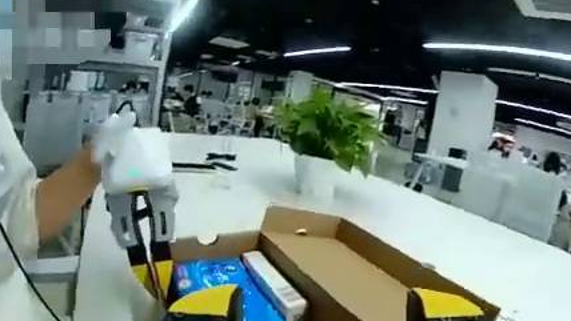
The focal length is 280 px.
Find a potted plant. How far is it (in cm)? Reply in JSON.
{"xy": [330, 133], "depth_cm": 81.9}
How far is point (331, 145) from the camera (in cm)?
80.3
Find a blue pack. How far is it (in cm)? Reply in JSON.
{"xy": [194, 275], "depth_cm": 29.2}
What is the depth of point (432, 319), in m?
0.081
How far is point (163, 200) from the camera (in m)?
0.276
